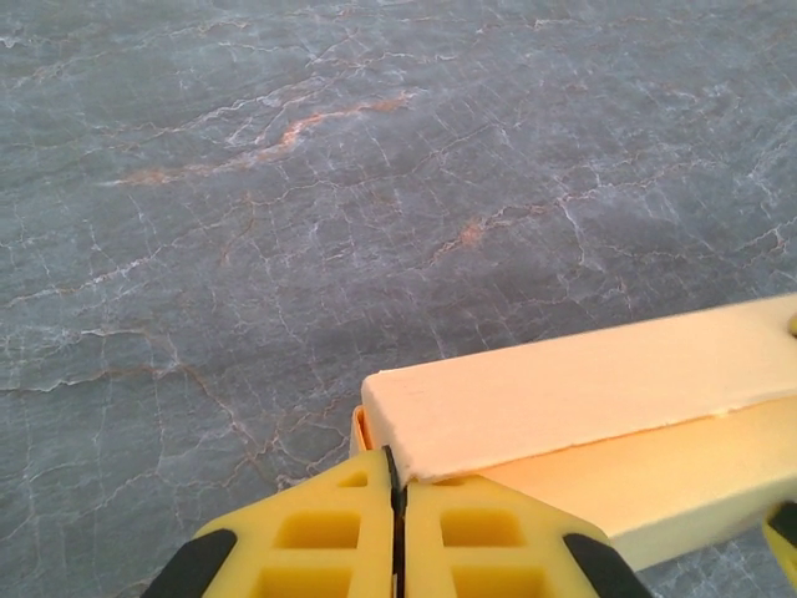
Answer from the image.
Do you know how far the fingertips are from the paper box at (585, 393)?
4.4 centimeters.
